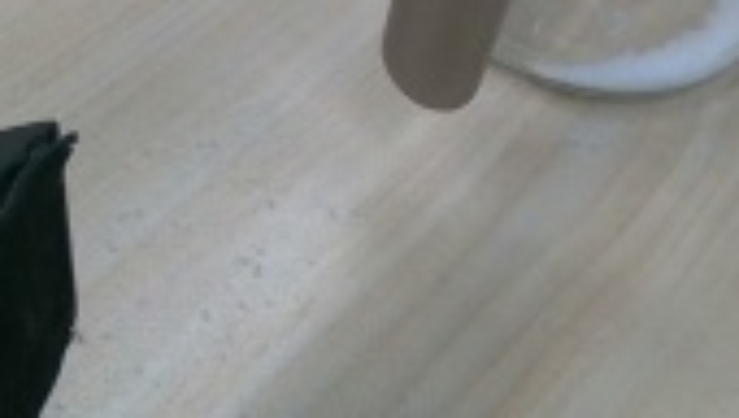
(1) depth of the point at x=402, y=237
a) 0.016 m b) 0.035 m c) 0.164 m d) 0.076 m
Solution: c) 0.164 m
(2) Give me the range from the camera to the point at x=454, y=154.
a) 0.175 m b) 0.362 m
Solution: a) 0.175 m
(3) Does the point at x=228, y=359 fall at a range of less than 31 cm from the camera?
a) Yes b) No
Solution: a) Yes
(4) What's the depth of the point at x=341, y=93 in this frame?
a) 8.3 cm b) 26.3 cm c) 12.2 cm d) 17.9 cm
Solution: d) 17.9 cm
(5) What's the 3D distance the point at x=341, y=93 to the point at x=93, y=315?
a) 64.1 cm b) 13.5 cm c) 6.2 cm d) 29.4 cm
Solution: c) 6.2 cm
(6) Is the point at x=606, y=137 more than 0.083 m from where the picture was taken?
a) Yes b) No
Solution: a) Yes
